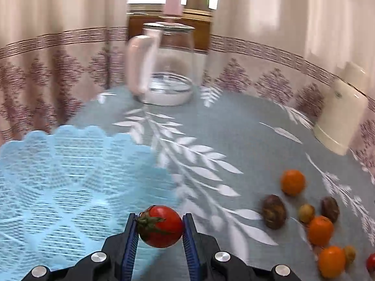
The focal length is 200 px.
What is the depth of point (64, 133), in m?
0.234
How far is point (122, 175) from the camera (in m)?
0.233
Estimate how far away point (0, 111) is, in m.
0.690
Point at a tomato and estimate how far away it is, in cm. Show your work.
Location: (161, 227)
Edge pixels: (150, 206), (170, 246)
Span in pixels = √((170 − 150)² + (246 − 206)²) = 45 px
Actual span ≈ 2.6 cm
Distance = focal length × actual span / span in pixels = 200 × 2.6 / 45 = 11.6 cm
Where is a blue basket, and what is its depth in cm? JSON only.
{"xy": [9, 204], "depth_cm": 17.5}
